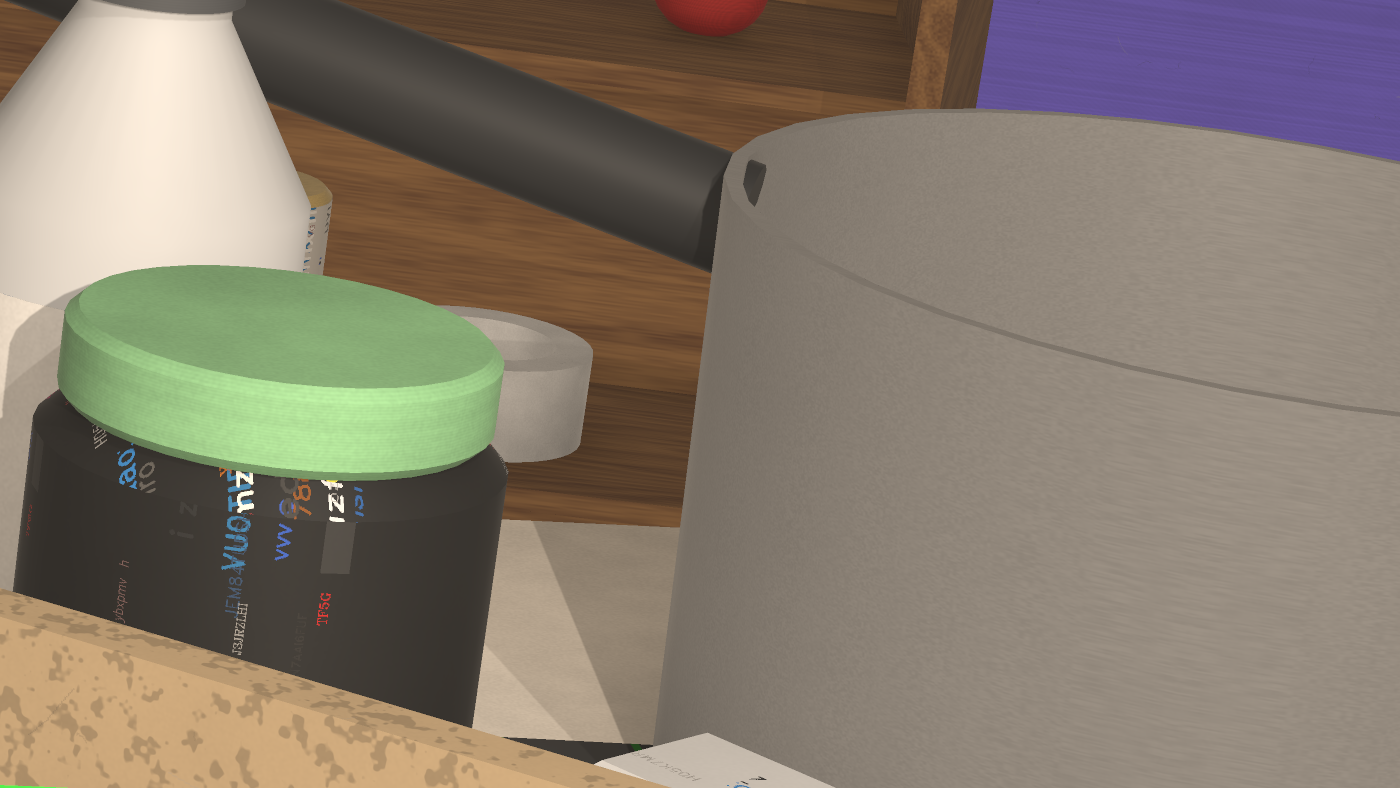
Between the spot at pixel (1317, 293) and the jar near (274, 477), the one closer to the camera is the jar near (274, 477).
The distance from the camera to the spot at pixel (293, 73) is 92.5 cm.
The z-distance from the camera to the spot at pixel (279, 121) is 269.2 cm.
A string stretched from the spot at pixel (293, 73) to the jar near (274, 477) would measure 15.7 cm.
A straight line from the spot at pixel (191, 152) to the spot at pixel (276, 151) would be 2.0 cm long.
